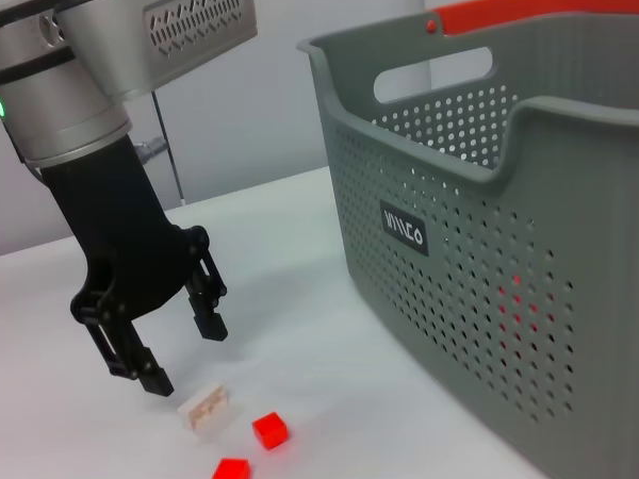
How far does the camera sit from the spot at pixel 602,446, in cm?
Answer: around 27.3 cm
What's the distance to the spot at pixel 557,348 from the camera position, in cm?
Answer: around 27.7 cm
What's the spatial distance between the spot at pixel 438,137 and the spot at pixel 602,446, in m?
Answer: around 0.340 m
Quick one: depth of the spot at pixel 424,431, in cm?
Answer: around 37.3 cm
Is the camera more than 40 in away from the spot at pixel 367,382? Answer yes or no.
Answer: no
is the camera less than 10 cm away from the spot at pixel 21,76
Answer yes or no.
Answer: no
